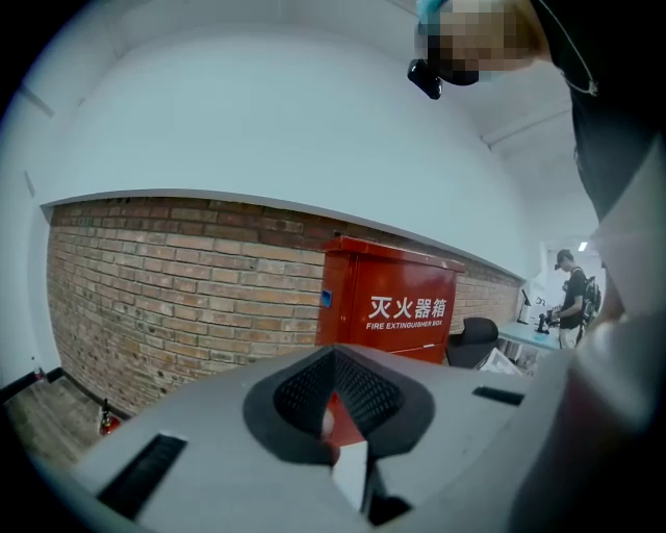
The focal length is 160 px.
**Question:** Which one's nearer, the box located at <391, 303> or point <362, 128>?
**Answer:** the box located at <391, 303>

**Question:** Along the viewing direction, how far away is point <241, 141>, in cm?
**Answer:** around 43.7 centimeters

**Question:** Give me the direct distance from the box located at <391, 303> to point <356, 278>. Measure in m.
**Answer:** around 0.095 meters

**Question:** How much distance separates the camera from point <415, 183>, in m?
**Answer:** around 0.655 meters

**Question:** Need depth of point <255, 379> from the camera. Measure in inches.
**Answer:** around 2.4 inches

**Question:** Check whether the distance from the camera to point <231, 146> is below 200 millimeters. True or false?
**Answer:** false

